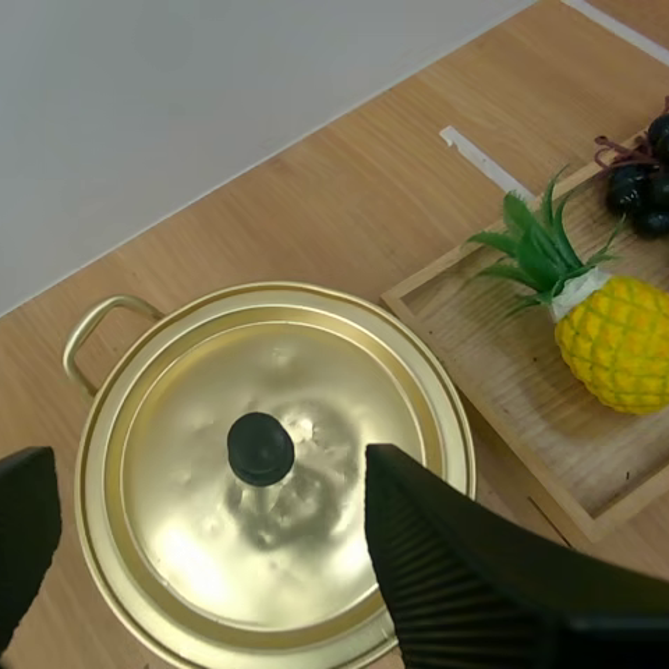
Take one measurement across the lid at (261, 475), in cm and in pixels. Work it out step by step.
Actual size ≈ 16.8 cm
Opposite edges: (78, 475), (473, 475)
Size in pixels = 473 - 78 = 395 px
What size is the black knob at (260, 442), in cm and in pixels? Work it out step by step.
Actual size ≈ 2.9 cm
Opposite edges: (260, 413), (260, 485)
Size in pixels = 485 - 413 = 72 px
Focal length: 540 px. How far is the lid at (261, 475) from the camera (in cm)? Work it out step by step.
Depth = focal length × actual size / size in pixels = 540 × 16.8 / 395 = 23.0 cm
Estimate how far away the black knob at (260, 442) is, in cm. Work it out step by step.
Depth = focal length × actual size / size in pixels = 540 × 2.9 / 72 = 21.8 cm
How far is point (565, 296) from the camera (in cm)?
26.8
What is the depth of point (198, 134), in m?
0.345
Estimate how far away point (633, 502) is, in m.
0.251
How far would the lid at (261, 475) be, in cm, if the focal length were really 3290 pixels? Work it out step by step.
Depth = focal length × actual size / size in pixels = 3290 × 16.8 / 395 = 139.9 cm
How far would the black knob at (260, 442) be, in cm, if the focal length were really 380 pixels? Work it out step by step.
Depth = focal length × actual size / size in pixels = 380 × 2.9 / 72 = 15.3 cm
